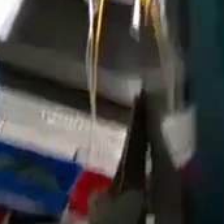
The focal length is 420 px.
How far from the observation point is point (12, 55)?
3321mm

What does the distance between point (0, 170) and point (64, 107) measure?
846 mm

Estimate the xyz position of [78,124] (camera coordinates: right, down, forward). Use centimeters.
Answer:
(-24.4, 9.8, 329.6)

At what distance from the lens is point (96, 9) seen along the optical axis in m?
3.37

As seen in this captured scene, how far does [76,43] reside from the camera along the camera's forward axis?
335.6 cm

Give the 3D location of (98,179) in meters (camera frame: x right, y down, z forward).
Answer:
(-0.082, 0.438, 2.758)

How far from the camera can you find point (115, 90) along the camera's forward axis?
3.33 m

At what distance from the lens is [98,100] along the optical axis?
331.4 centimetres

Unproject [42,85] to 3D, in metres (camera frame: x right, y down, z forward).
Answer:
(-0.516, -0.198, 3.300)

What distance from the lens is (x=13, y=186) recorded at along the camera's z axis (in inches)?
99.25

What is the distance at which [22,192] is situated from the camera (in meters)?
2.50

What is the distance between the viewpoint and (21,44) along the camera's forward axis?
3.34 meters

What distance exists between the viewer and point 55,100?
10.786ft
